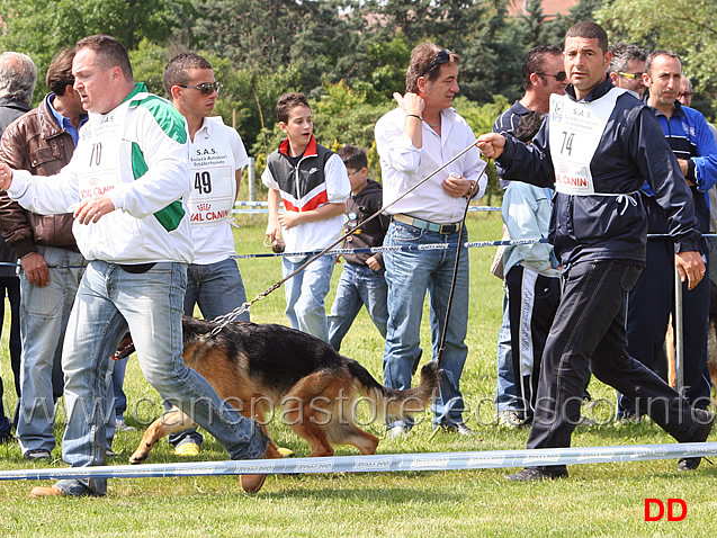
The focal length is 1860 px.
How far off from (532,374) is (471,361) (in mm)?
4911

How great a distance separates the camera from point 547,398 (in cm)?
963

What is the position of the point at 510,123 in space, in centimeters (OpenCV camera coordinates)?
(102, -97, 1241)

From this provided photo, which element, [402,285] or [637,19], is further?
[637,19]

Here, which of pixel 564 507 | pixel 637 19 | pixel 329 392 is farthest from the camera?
pixel 637 19

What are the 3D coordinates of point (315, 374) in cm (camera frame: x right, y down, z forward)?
(-24, 58, 1023)

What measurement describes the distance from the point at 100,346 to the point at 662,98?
15.8 ft

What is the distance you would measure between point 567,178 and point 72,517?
314cm

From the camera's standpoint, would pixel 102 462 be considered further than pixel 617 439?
No

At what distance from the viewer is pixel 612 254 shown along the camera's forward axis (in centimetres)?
933

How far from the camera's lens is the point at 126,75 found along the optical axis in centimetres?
867

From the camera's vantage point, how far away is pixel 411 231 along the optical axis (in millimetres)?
11891

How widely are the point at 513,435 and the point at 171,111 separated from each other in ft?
14.6

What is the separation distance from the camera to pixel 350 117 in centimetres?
6912

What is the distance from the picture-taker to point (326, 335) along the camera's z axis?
14.2 meters

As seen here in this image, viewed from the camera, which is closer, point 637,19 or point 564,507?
point 564,507

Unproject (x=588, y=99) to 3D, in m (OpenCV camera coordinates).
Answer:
(1.18, -0.87, 9.52)

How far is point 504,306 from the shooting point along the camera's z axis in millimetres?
13438

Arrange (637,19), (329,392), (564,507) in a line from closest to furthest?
(564,507)
(329,392)
(637,19)

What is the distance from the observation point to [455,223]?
39.4ft

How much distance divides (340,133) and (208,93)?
190 ft

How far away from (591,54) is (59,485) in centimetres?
342

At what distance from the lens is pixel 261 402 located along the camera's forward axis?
10070 millimetres
